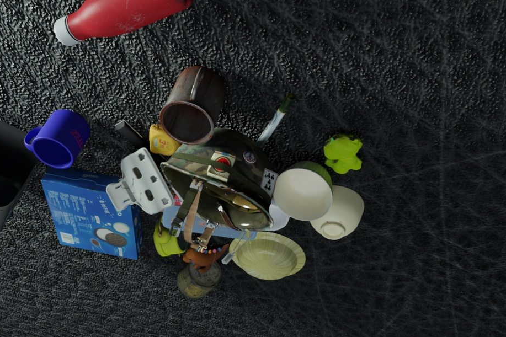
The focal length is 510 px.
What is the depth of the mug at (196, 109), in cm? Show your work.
Opposite edges: (213, 70), (177, 141)
Real size ≈ 13.1 cm
Apparent size = √((213 − 177)² + (141 − 70)²) = 80 px
Depth = focal length × real size ÷ apparent size = 510 × 13.1 ÷ 80 = 83.5 cm
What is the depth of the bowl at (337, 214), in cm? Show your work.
Opposite edges: (354, 190), (325, 237)
Real size ≈ 11.1 cm
Apparent size = √((354 − 325)² + (237 − 190)²) = 55 px
Depth = focal length × real size ÷ apparent size = 510 × 11.1 ÷ 55 = 102.9 cm
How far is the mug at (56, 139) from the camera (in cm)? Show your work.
Opposite edges: (81, 116), (39, 160)
Real size ≈ 11.8 cm
Apparent size = √((81 − 39)² + (160 − 116)²) = 61 px
Depth = focal length × real size ÷ apparent size = 510 × 11.8 ÷ 61 = 98.7 cm
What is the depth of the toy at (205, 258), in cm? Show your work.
Opposite edges: (183, 254), (226, 250)
Real size ≈ 10.3 cm
Apparent size = √((226 − 183)² + (254 − 250)²) = 43 px
Depth = focal length × real size ÷ apparent size = 510 × 10.3 ÷ 43 = 122.2 cm
